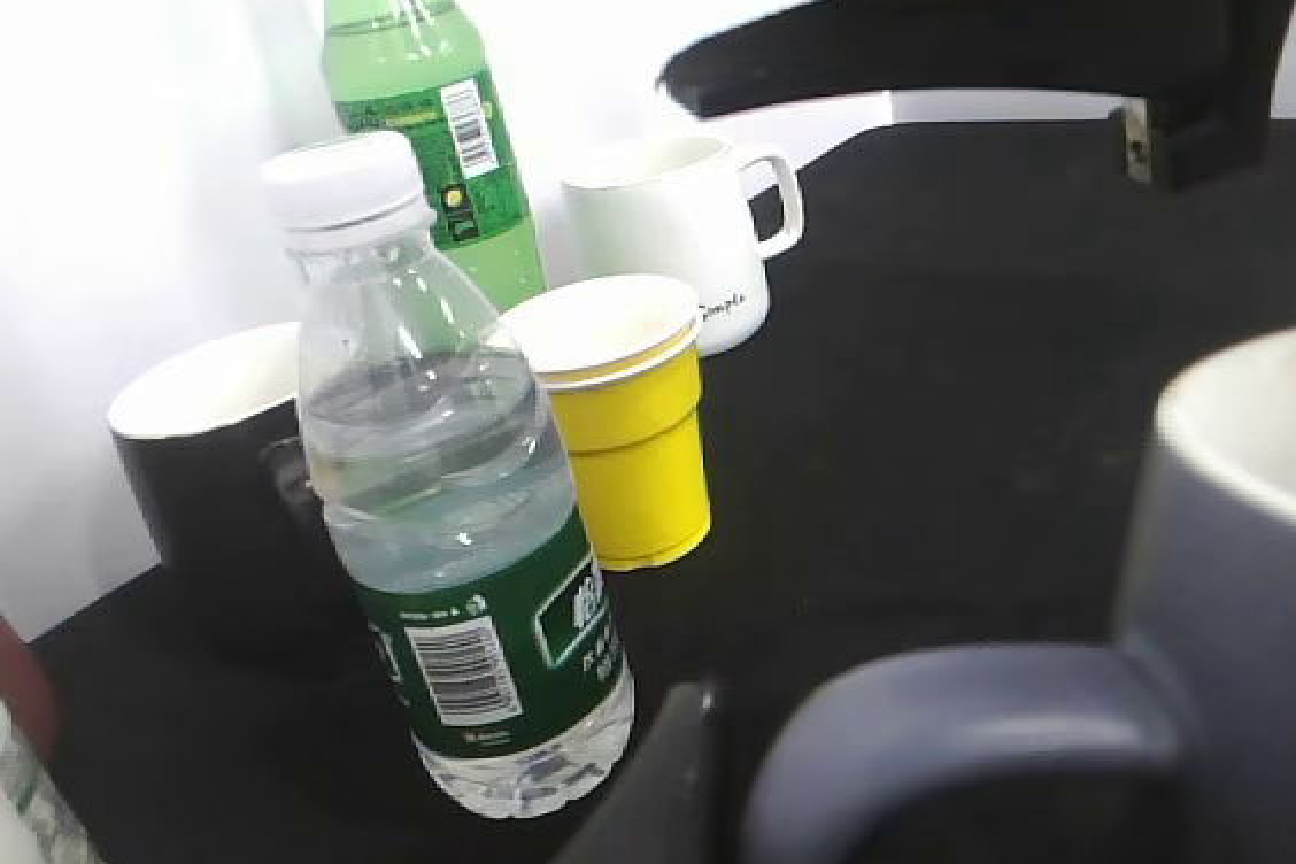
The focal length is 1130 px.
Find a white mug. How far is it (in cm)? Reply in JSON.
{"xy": [656, 205], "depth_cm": 51.8}
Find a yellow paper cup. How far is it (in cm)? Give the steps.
Location: (575, 350)
Opposite edges: (590, 280), (693, 546)
Apparent size = √((693 - 590)² + (546 - 280)²) = 285 px
True size ≈ 10.3 cm
Depth = focal length · true size / apparent size = 1130 · 10.3 / 285 = 40.8 cm
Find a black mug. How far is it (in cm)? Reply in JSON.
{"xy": [207, 435], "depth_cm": 34.2}
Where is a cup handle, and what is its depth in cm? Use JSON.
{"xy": [752, 155], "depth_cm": 56.1}
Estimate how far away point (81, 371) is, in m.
0.424
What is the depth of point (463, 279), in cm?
26.5
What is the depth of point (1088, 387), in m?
0.445
